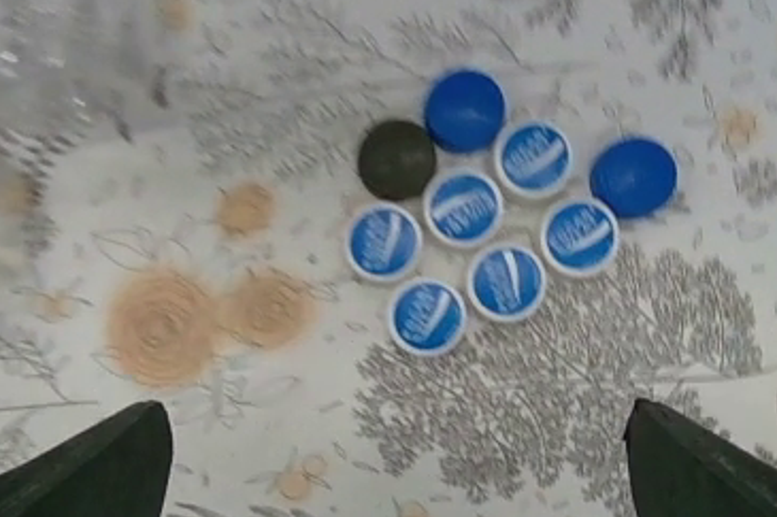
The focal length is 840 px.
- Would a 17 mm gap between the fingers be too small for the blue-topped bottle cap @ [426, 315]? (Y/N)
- Y.
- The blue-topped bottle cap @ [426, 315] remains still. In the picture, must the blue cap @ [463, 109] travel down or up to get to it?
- Down.
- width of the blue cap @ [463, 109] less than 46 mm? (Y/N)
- Y.
